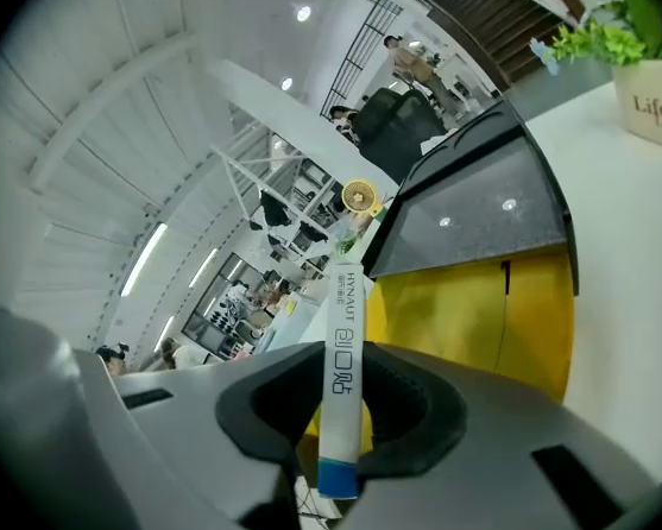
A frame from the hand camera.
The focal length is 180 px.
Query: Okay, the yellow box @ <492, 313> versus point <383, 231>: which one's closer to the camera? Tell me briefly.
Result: The yellow box @ <492, 313>.
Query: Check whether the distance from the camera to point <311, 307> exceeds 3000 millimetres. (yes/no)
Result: no
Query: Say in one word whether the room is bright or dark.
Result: Bright
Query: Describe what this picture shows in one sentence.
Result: A gripper with black fingers holds a slim white and blue package near a black and yellow object on a white table, with people in a large white-ceilinged room behind.
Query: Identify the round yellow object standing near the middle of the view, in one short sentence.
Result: It is a small yellow fan.
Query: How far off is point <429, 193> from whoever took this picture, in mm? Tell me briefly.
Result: Looks like 205 millimetres.
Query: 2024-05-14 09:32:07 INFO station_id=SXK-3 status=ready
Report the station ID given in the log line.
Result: Station SXK-3
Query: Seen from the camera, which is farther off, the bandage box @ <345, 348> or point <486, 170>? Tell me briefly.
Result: Point <486, 170>, I'd say.
